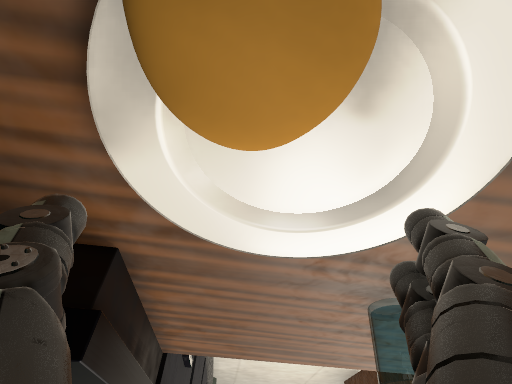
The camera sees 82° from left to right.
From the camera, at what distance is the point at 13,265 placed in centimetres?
7.9

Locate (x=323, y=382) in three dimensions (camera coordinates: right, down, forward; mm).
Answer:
(934, 2636, 4081)

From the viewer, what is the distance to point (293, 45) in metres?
0.097

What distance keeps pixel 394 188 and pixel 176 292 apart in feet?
1.001

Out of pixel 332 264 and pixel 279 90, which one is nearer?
pixel 279 90

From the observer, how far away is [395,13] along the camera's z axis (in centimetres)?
13.9

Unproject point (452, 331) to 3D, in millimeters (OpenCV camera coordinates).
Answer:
(43, 31, 65)

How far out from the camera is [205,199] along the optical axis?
0.235m

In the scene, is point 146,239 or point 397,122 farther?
point 146,239

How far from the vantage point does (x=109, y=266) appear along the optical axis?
30.5cm

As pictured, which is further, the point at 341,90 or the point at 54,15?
the point at 54,15

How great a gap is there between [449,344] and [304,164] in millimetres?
161

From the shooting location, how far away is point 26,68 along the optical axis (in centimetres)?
17.7

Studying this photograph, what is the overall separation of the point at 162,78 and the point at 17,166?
0.659 feet

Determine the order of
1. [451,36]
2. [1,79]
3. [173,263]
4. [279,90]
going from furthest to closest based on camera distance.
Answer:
[173,263]
[1,79]
[451,36]
[279,90]

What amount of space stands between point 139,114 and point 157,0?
0.313 feet

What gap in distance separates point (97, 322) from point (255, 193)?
17.0 centimetres

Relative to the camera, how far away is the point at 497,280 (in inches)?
3.17

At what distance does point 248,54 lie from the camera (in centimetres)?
9.8

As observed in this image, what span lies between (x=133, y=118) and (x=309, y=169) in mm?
123

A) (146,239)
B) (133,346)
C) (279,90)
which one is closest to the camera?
(279,90)

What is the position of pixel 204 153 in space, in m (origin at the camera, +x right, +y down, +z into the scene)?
(-0.037, -0.028, 0.211)

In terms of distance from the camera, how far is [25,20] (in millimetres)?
158
